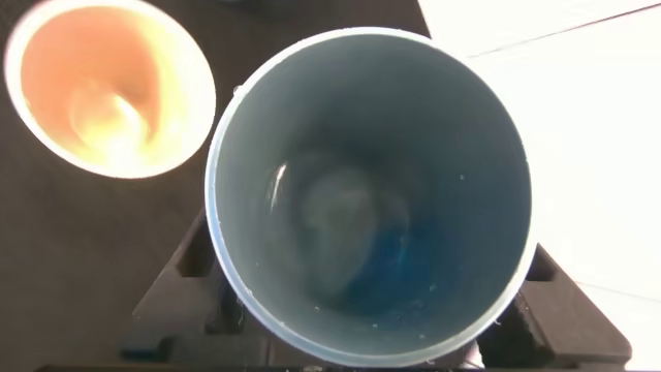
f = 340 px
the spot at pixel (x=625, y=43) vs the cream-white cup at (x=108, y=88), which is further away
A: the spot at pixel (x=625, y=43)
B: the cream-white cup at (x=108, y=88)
A
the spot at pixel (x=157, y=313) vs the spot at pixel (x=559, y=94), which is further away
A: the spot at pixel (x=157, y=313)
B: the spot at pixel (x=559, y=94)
B
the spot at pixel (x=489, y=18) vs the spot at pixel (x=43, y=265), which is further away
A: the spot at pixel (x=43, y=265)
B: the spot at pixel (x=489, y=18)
B
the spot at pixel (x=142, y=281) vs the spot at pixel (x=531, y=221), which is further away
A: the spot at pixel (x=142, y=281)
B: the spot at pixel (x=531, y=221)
A
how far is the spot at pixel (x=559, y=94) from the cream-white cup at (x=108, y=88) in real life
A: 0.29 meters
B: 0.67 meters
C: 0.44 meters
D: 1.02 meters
C
